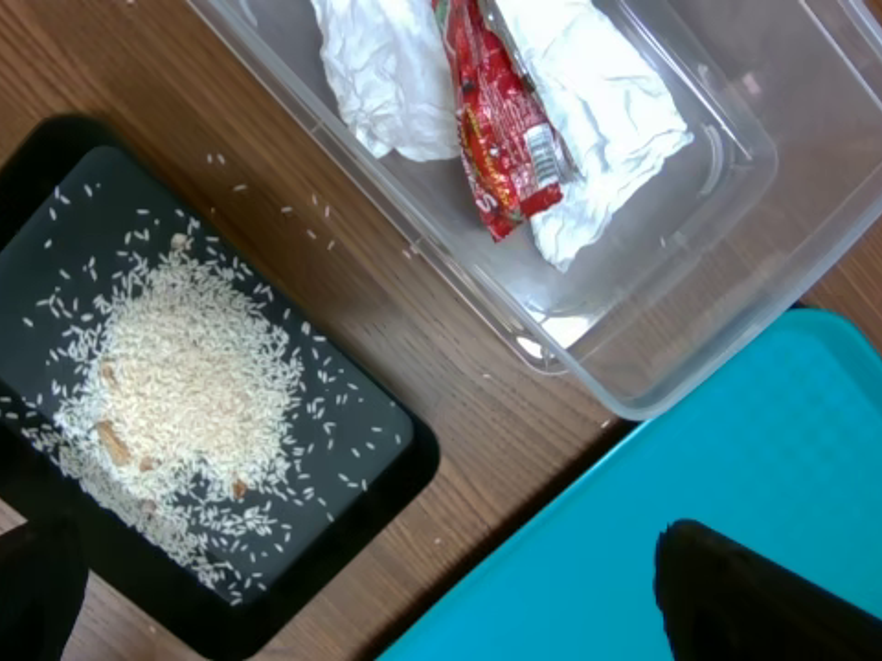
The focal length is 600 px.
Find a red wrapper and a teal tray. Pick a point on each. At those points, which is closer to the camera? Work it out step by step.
Red wrapper: pixel (513, 156), depth ≈ 31.7 cm
Teal tray: pixel (800, 456), depth ≈ 38.3 cm
Compare the depths: 31.7 < 38.3
Answer: red wrapper
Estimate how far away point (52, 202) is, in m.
0.331
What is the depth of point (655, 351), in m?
0.355
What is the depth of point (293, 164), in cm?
33.9
